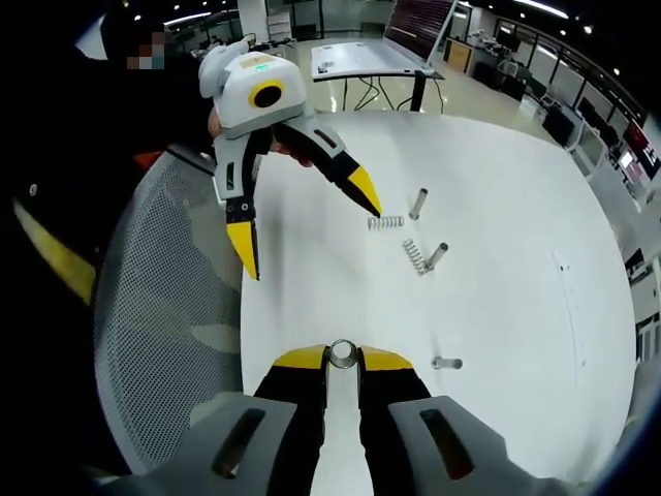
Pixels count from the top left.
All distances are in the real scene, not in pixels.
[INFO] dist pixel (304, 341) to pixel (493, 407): 28.5 cm
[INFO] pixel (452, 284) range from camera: 27.4 cm
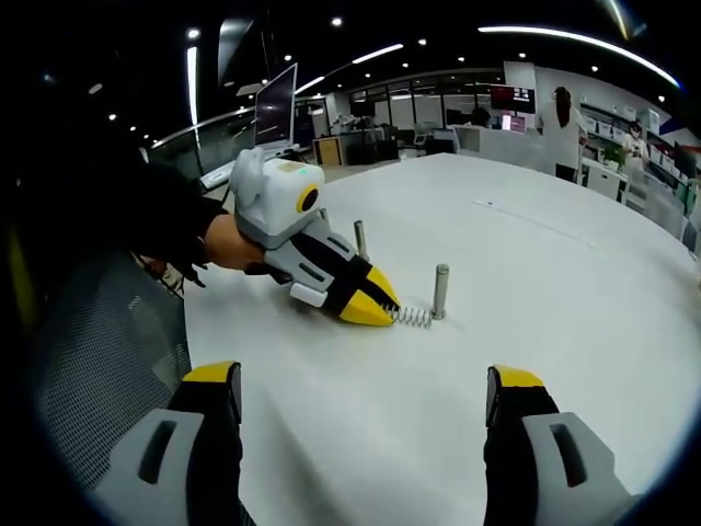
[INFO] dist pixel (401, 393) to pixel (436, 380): 3.1 cm
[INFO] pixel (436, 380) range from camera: 16.5 cm
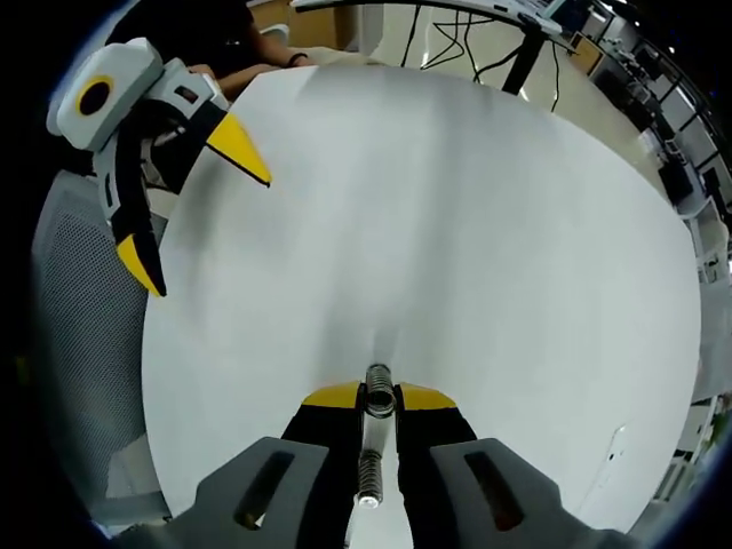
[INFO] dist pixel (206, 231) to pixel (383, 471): 26.2 cm
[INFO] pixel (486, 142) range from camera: 20.8 cm
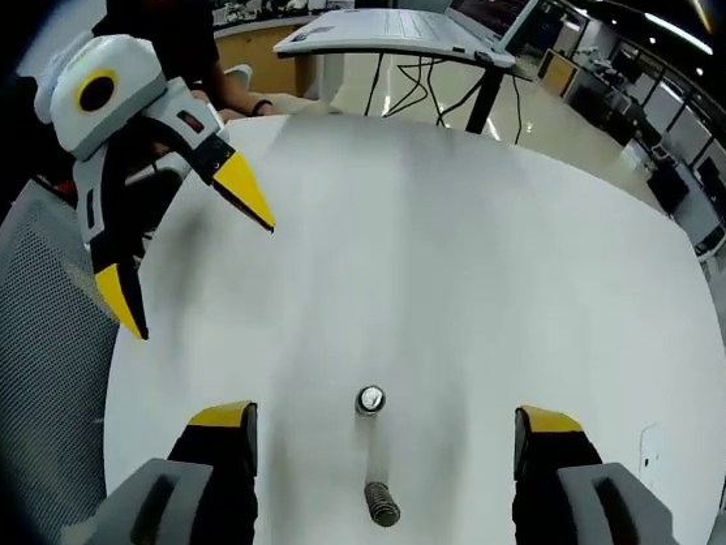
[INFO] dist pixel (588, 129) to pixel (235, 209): 436.8 cm
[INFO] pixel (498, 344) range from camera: 20.6 cm
